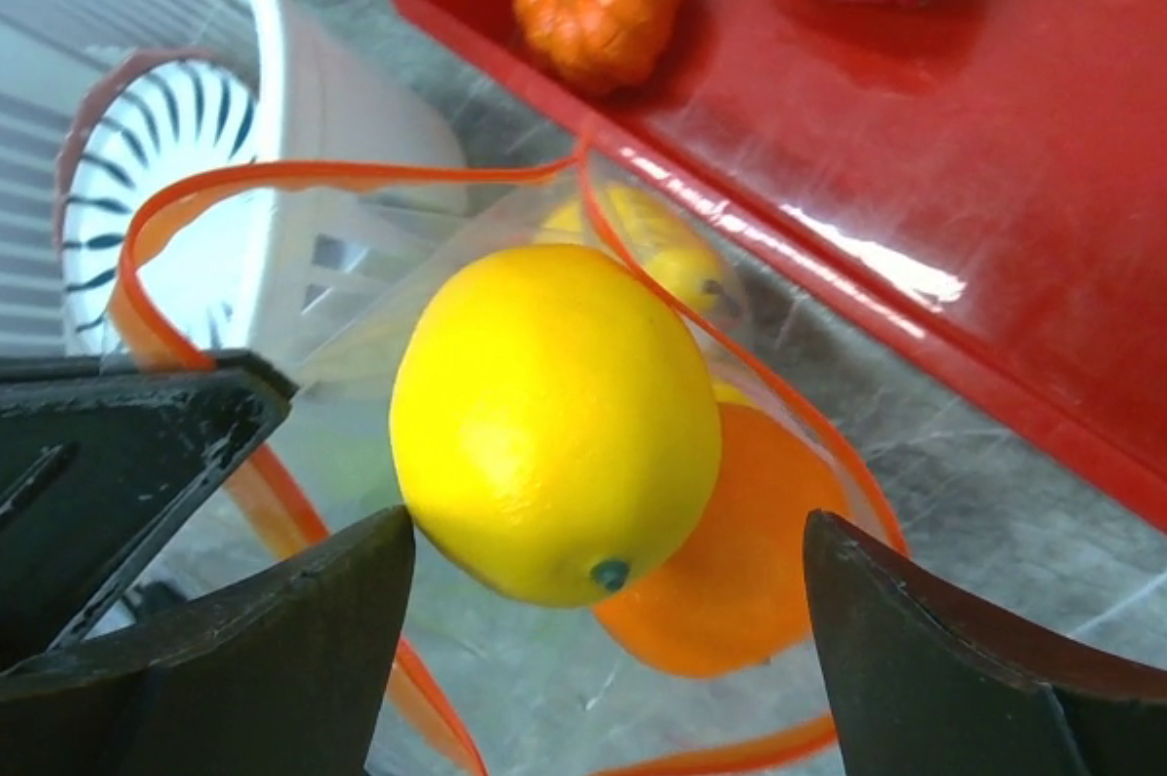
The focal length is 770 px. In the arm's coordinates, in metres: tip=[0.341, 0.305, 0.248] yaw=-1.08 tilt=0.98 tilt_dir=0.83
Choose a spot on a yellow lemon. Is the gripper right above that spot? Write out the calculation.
Yellow lemon: at (555, 422)
Spot straight below the gripper: (604, 528)
Error right in the image ≈ 0.001 m
Error up in the image ≈ 0.020 m
Image right, in the arm's axes = (cos(yaw), sin(yaw)) = (cos(-1.08), sin(-1.08)) = (0.471, -0.882)
Image up, in the arm's axes = (-sin(yaw), cos(yaw)) = (0.882, 0.471)
Move = error right × image right + error up × image up = 0.001 × (0.471, -0.882) + 0.020 × (0.882, 0.471) = (0.018, 0.009) m
New position = tip + move = (0.341, 0.305) + (0.018, 0.009) = (0.359, 0.314) m
Length of the move = √(0.018² + 0.009²) = 0.02012 m
Lined up (within 0.02 m)? 0.02012 ≥ 0.02, so no
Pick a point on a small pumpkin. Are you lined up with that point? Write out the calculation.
Small pumpkin: at (596, 18)
Spot straight below the gripper: (604, 528)
Error right in the image ≈ -0.098 m
Error up in the image ≈ 0.214 m
Image right, in the arm's axes = (cos(yaw), sin(yaw)) = (cos(-1.08), sin(-1.08)) = (0.471, -0.882)
Image up, in the arm's axes = (-sin(yaw), cos(yaw)) = (0.882, 0.471)
Move = error right × image right + error up × image up = -0.098 × (0.471, -0.882) + 0.214 × (0.882, 0.471) = (0.143, 0.187) m
New position = tip + move = (0.341, 0.305) + (0.143, 0.187) = (0.484, 0.492) m
Length of the move = √(0.143² + 0.187²) = 0.235 m
Lined up (within 0.02 m)? 0.235 ≥ 0.02, so no
